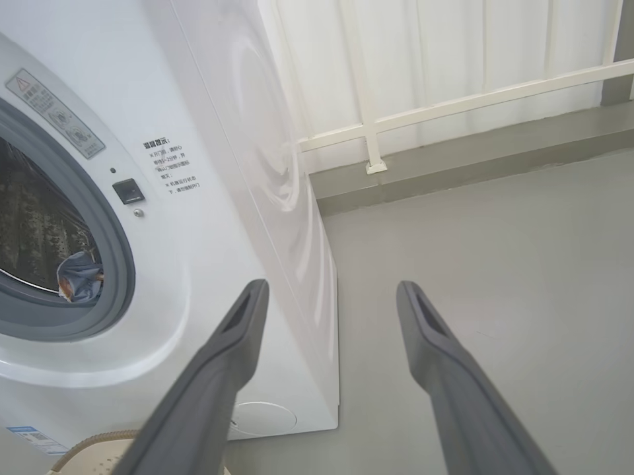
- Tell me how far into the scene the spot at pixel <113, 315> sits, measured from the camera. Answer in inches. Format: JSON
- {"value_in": 16.0}
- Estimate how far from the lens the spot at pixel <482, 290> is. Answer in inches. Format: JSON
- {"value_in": 27.7}
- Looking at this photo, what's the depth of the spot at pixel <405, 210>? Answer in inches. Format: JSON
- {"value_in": 43.2}
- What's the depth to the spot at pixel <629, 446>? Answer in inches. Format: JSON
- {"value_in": 15.3}
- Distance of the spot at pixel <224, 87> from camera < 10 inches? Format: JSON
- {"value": false}
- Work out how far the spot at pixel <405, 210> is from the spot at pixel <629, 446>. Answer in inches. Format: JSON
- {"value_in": 31.9}
